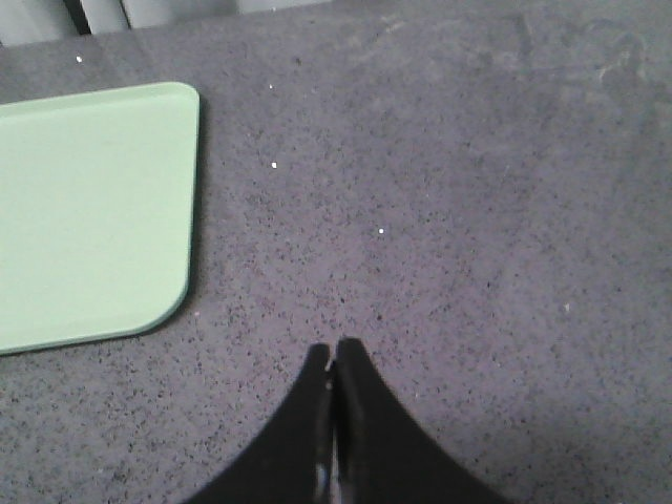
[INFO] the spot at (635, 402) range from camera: 27.9cm
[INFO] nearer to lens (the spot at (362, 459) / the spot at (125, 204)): the spot at (362, 459)
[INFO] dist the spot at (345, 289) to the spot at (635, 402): 17.4cm
